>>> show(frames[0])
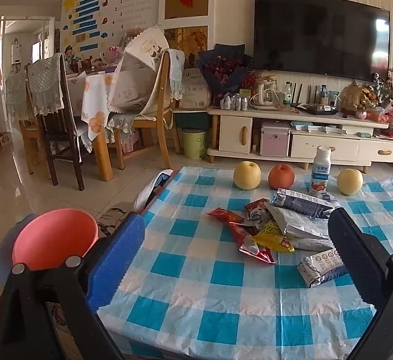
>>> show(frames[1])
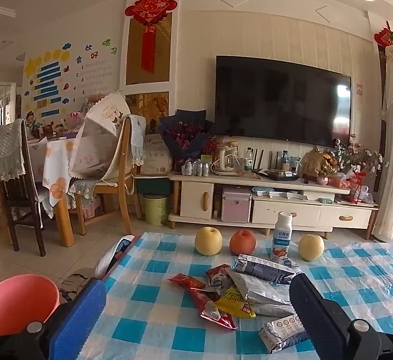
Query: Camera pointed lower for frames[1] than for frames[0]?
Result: No
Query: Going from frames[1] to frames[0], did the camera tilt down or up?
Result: Down
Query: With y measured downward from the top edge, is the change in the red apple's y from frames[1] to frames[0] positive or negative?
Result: Negative
